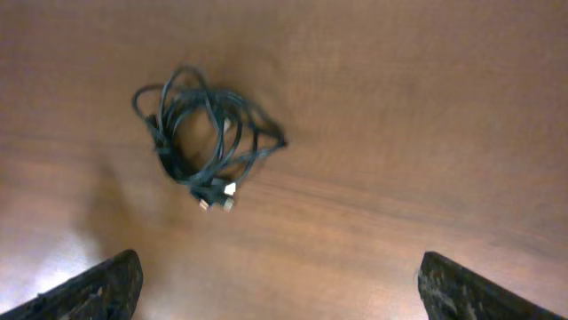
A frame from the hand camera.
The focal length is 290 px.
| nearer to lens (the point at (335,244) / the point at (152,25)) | the point at (335,244) |
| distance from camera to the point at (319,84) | 0.350 meters |
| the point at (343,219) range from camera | 0.325 meters |
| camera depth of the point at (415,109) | 0.320 meters |
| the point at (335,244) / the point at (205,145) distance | 0.202 meters |
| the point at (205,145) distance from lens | 0.376 meters |
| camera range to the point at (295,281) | 0.329 meters |
